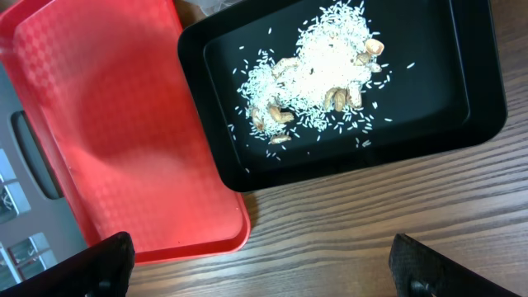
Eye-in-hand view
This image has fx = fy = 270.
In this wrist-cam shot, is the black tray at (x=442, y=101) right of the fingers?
yes
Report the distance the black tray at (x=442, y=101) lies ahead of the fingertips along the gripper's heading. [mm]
~183mm
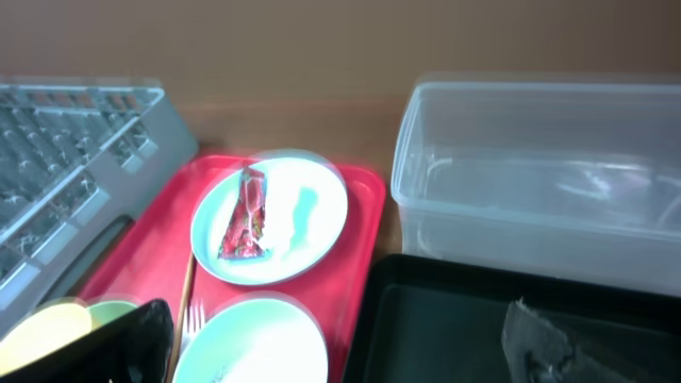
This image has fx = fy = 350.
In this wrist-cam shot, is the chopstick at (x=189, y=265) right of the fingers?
no
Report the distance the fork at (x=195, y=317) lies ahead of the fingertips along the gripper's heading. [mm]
~186mm
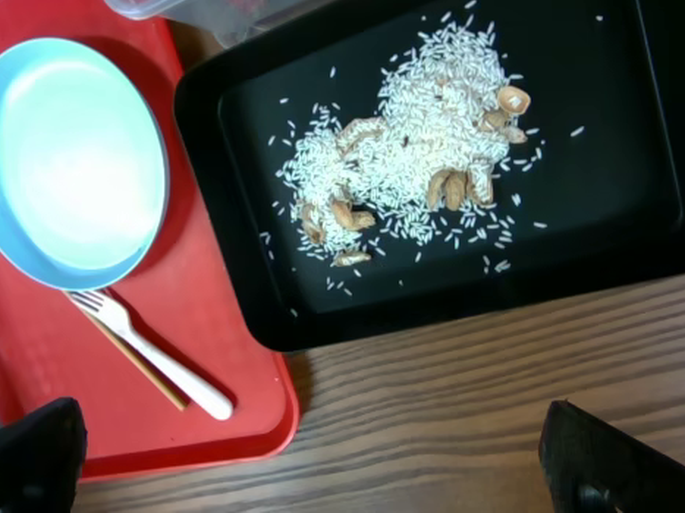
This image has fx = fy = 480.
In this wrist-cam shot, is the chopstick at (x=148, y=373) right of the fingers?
no
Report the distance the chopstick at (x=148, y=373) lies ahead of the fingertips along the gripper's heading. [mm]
~233mm
